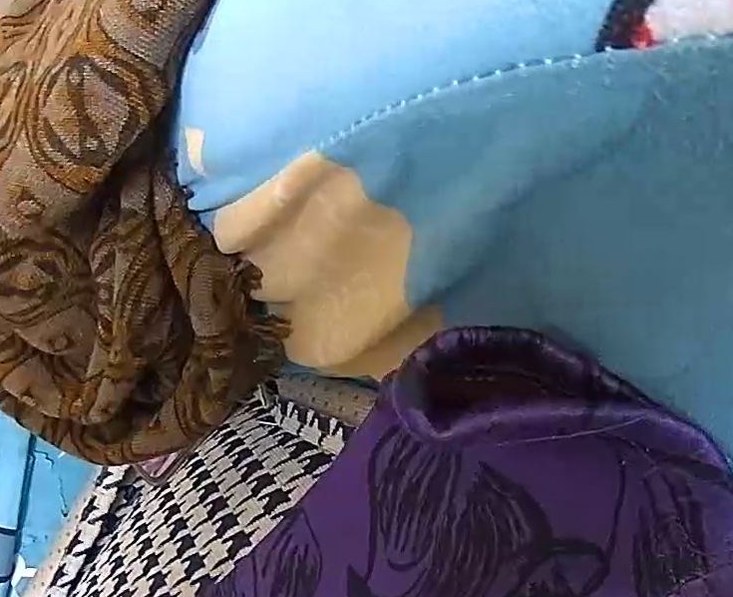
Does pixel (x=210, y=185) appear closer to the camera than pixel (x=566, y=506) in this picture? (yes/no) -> no
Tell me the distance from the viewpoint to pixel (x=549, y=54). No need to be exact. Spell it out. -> eight centimetres
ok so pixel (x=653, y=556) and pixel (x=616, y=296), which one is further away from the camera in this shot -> pixel (x=653, y=556)
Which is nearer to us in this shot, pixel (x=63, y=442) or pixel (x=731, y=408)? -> pixel (x=731, y=408)
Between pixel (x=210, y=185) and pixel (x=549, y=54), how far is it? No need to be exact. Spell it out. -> fifteen centimetres
